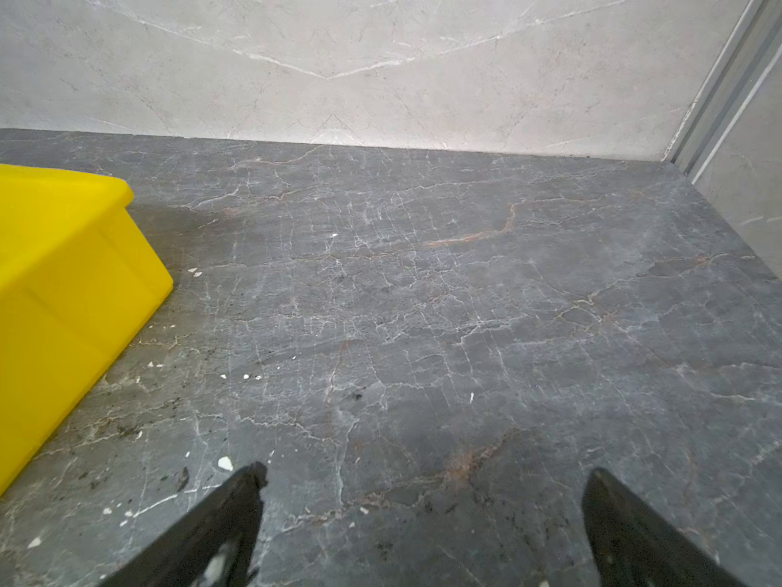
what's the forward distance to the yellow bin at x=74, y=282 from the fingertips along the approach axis 9.5cm
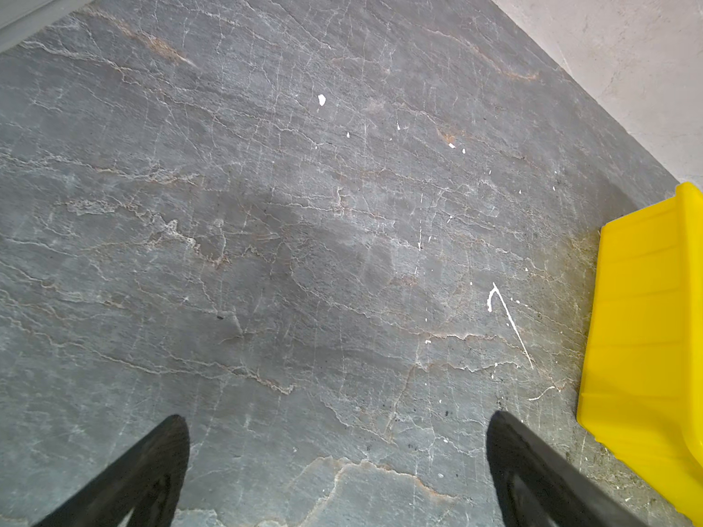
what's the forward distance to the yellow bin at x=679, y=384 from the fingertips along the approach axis 8.5cm
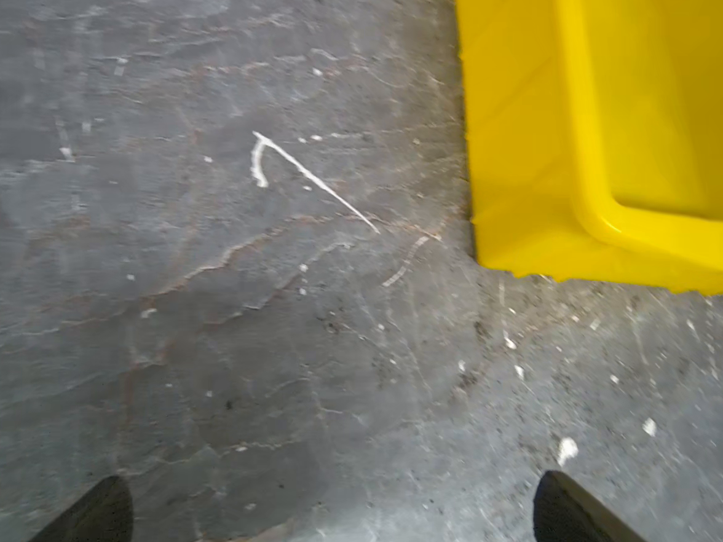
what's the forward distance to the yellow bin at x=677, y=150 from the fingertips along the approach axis 19.8cm
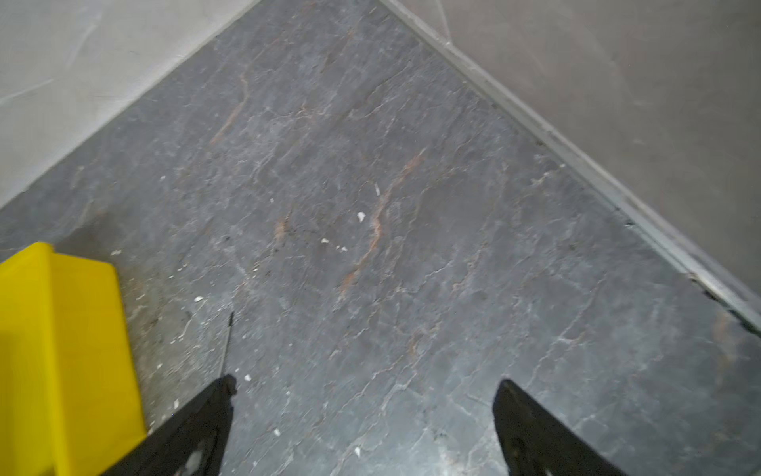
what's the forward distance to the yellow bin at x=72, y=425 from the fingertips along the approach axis 7.4cm
